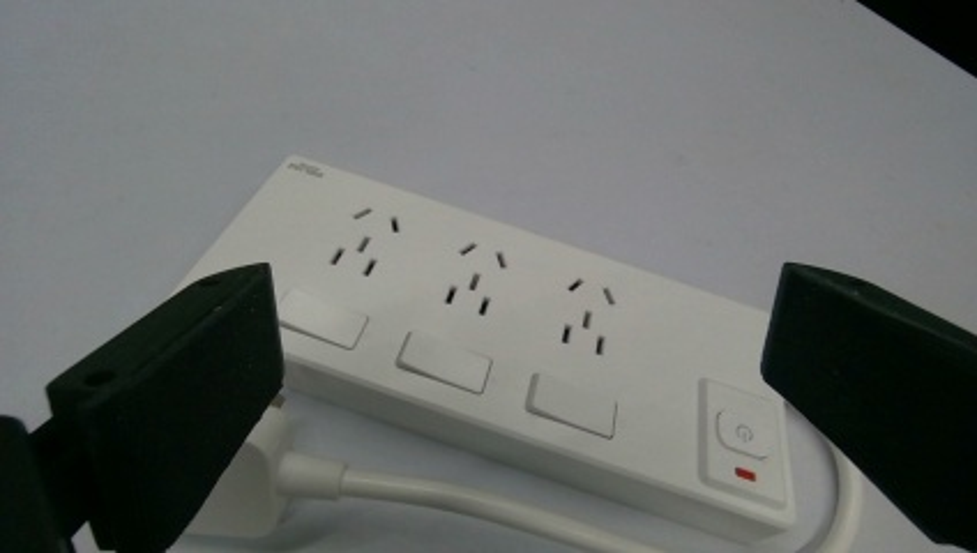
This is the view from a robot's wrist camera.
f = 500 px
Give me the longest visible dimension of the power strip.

About 0.208 meters.

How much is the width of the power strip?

Something like 0.087 meters.

